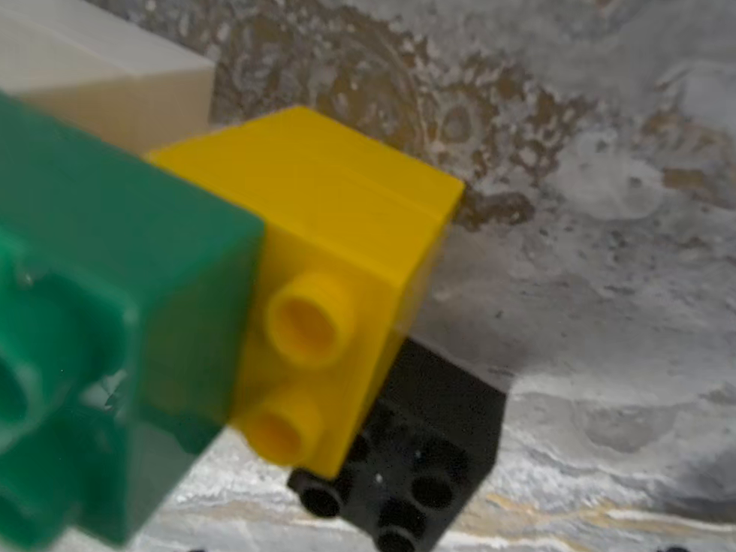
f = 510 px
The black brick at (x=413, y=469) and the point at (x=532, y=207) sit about 4.7 centimetres from each other.
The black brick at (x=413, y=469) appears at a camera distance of 8.8 centimetres.
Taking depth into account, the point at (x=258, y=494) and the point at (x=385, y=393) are 7.0 centimetres apart.
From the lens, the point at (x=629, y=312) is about 8.4 centimetres away.
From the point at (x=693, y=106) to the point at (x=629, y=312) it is 3.3 centimetres.
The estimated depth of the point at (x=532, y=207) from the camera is 8.3 centimetres.
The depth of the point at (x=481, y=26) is 7.6 centimetres.
